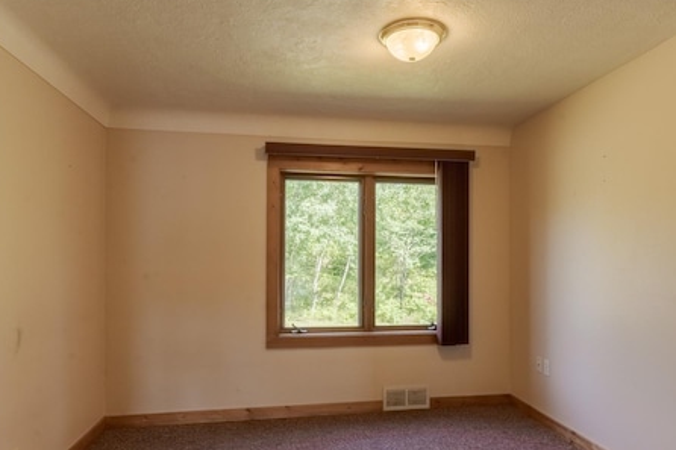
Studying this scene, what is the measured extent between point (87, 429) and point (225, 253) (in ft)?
4.85

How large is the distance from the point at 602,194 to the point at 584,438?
1.56 meters

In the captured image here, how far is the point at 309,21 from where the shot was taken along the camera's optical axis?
2.26m

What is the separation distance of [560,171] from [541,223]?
417 millimetres

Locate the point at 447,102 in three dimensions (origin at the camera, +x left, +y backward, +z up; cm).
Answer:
(-79, -332, 87)

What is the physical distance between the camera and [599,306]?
274 centimetres

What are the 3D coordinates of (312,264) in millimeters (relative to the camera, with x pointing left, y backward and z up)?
(196, -3813, -329)

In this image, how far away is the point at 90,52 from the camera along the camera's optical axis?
2658 mm

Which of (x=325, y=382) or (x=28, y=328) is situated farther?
(x=325, y=382)

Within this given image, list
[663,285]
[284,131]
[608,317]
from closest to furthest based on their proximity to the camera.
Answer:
[663,285] → [608,317] → [284,131]

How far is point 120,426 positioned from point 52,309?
48.1 inches

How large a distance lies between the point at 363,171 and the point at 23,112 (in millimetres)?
2222

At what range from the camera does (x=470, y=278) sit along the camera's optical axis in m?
3.84

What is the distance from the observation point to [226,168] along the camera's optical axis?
3.70 m

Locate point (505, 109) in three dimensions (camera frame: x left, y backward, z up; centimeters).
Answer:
(-126, -345, 86)

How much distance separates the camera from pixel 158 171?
364 cm

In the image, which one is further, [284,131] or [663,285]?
[284,131]

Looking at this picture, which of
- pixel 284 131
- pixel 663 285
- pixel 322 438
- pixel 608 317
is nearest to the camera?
pixel 663 285

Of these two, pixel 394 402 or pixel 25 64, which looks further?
pixel 394 402

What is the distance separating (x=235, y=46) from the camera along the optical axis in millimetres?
2531

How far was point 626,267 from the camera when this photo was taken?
2521 millimetres

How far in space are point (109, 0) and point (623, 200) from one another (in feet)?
9.11

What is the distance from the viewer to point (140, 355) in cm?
352
